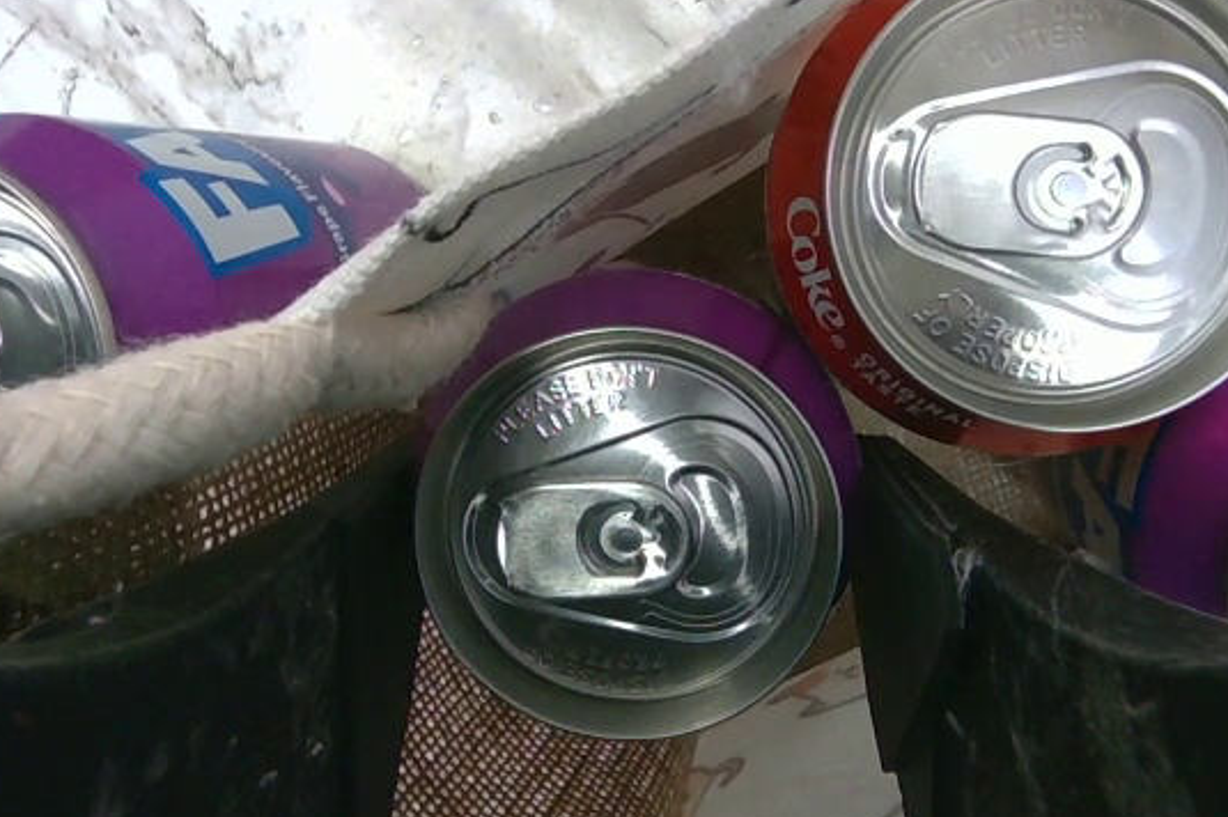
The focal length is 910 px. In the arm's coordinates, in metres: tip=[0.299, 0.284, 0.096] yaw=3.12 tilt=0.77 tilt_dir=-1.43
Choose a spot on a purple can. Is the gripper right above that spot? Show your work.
Purple can: pixel (623, 531)
Spot straight below the gripper: (644, 450)
Error right in the image ≈ 0.004 m
Error up in the image ≈ -0.001 m
Image right, in the arm's axes = (cos(yaw), sin(yaw)) = (cos(3.12), sin(3.12)) = (-1.000, 0.022)
Image up, in the arm's axes = (-sin(yaw), cos(yaw)) = (-0.022, -1.000)
Move = error right × image right + error up × image up = 0.004 × (-1.000, 0.022) + (-0.001) × (-0.022, -1.000) = (-0.004, 0.001) m
New position = tip + move = (0.299, 0.284) + (-0.004, 0.001) = (0.295, 0.285) m
Length of the move = √((-0.004)² + 0.001²) = 0.004 m
Lined up (within 0.02 m)? 0.004 < 0.02, so yes
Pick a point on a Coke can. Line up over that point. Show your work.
Coke can: pixel (1070, 173)
Spot straight below the gripper: (644, 450)
Error right in the image ≈ 0.055 m
Error up in the image ≈ 0.042 m
Image right, in the arm's axes = (cos(yaw), sin(yaw)) = (cos(3.12), sin(3.12)) = (-1.000, 0.022)
Image up, in the arm's axes = (-sin(yaw), cos(yaw)) = (-0.022, -1.000)
Move = error right × image right + error up × image up = 0.055 × (-1.000, 0.022) + 0.042 × (-0.022, -1.000) = (-0.056, -0.041) m
New position = tip + move = (0.299, 0.284) + (-0.056, -0.041) = (0.243, 0.243) m
Length of the move = √((-0.056)² + (-0.041)²) = 0.069 m
Lined up before moving (within 0.02 m)? 0.069 ≥ 0.02, so no
